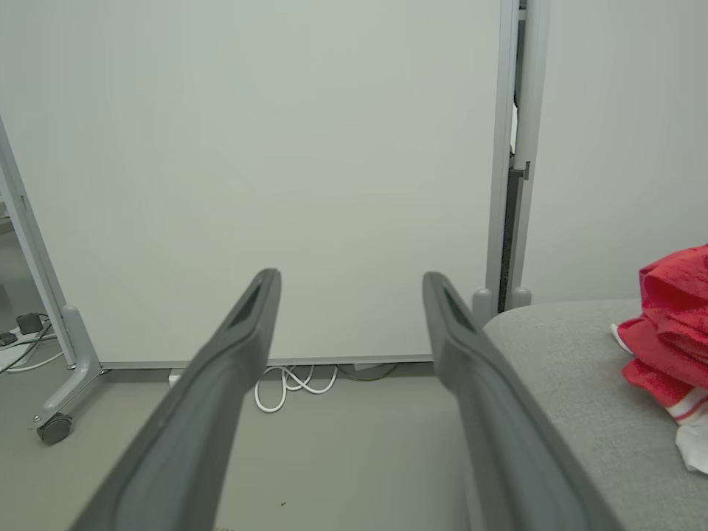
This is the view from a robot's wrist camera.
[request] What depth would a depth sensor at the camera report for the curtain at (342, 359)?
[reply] no curtain in view
